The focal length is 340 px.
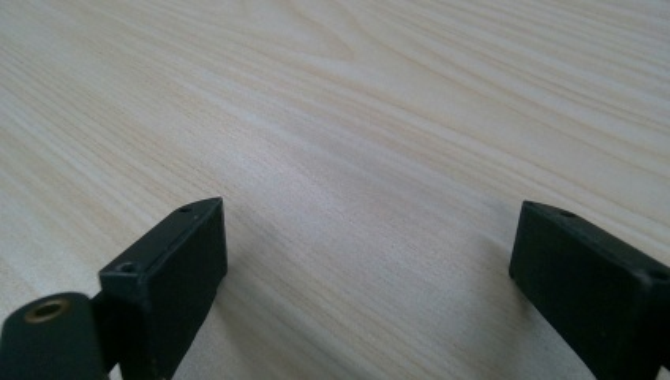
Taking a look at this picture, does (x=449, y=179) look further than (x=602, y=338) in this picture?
Yes

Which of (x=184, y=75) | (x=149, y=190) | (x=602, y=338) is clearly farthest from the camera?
(x=184, y=75)

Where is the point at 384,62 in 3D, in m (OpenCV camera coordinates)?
(0.021, -0.053, 0.144)

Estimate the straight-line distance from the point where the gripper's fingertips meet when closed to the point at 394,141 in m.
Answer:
0.030

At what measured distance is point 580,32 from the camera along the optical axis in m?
0.153

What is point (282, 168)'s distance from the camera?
0.120 meters

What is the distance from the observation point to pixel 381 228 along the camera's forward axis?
10.9 cm

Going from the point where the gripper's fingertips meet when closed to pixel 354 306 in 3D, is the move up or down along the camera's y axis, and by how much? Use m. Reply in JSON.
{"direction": "down", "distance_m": 0.027}

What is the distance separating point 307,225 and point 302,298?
23 millimetres

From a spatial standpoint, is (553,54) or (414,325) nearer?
(414,325)

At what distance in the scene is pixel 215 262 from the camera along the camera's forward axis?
3.24 inches

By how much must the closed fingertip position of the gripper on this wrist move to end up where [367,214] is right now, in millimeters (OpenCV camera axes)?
(2, 1, -1)

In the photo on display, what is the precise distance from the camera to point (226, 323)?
0.315 ft

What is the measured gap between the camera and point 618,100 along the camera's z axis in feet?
0.440

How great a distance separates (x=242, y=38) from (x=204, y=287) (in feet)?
0.387

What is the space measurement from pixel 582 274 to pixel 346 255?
0.193 feet

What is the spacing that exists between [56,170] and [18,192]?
0.013 m

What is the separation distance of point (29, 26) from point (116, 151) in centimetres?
9.1

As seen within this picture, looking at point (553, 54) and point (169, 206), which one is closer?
point (169, 206)

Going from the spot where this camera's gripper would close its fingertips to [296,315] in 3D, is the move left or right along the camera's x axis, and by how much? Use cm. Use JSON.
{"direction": "left", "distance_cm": 2.0}

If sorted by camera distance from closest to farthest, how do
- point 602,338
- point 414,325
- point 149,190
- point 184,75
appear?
point 602,338 < point 414,325 < point 149,190 < point 184,75

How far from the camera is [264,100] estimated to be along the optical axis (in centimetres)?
13.4

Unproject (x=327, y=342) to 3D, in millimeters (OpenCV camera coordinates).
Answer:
(-2, 42, 93)

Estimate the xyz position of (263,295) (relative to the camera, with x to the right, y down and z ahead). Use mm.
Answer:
(-21, 31, 100)

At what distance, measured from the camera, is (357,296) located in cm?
9.9

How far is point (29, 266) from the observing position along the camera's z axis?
0.338 ft

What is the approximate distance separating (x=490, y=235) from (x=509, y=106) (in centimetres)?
5.6
